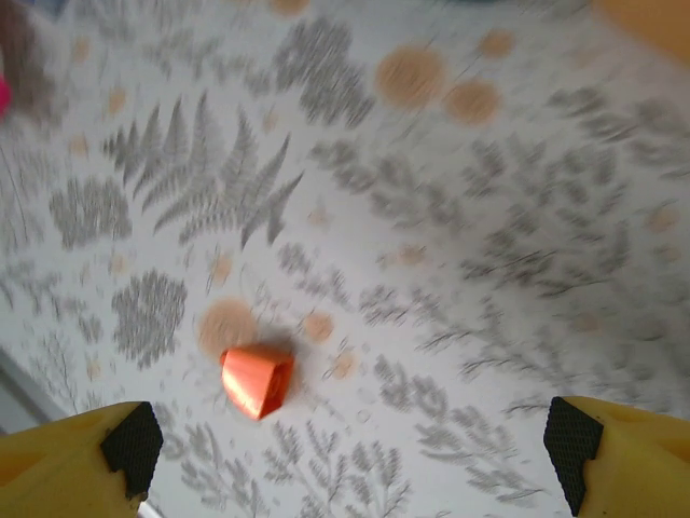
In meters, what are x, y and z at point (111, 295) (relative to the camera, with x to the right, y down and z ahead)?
(-0.161, 0.025, 0.285)

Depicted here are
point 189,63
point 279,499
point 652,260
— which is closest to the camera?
point 652,260

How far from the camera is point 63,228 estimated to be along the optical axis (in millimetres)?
301

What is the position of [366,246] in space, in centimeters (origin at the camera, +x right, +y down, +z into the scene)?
(1.1, -0.7, 25.1)

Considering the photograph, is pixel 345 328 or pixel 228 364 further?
pixel 345 328

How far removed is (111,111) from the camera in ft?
1.002

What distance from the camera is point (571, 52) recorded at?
0.784 feet

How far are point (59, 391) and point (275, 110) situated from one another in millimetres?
240

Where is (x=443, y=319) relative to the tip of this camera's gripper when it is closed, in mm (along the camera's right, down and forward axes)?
(52, -1, 142)

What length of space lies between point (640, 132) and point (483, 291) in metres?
0.121

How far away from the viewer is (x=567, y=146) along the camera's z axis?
0.233m

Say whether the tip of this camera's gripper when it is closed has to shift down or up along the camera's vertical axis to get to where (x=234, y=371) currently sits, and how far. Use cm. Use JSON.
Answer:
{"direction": "down", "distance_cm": 2.5}

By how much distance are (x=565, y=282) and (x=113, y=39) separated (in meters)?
0.354

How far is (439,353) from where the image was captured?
0.234 metres

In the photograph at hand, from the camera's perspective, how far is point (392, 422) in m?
0.234

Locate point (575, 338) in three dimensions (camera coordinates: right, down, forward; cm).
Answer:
(11.9, 4.2, 22.0)

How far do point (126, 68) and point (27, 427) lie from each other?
0.865ft

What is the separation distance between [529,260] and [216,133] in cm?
21.4

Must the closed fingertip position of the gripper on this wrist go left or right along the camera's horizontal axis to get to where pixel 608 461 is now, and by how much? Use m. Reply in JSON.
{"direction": "right", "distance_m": 0.045}

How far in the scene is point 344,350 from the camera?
0.245 m

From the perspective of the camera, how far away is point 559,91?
0.780 feet

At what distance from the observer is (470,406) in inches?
8.92

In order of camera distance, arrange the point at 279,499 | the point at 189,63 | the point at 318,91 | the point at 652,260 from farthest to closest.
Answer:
the point at 189,63 → the point at 318,91 → the point at 279,499 → the point at 652,260

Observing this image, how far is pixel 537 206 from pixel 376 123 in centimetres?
10.6

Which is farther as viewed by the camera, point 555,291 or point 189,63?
point 189,63

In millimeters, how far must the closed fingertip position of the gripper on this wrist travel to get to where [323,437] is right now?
163

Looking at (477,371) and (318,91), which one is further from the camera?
(318,91)
